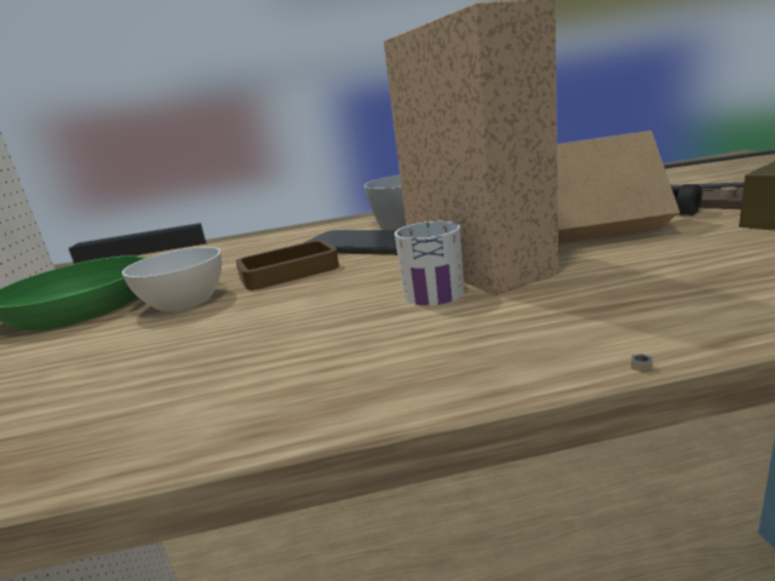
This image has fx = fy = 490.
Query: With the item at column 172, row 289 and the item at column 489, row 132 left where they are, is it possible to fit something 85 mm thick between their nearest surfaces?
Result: yep
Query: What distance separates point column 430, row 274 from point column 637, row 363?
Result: approximately 153 mm
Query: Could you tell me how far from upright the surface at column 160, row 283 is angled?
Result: approximately 10°
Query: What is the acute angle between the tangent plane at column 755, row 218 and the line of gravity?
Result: approximately 0°
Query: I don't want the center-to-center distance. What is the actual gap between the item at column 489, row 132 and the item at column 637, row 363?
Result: approximately 125 mm
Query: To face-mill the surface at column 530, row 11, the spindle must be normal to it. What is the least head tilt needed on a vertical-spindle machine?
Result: approximately 90°
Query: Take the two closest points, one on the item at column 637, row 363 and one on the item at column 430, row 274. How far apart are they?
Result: approximately 140 mm
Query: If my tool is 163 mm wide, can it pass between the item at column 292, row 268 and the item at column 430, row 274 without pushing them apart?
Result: nope
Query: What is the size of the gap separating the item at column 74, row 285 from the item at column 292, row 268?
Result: approximately 86 mm
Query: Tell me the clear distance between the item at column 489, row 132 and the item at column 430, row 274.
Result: approximately 6 mm
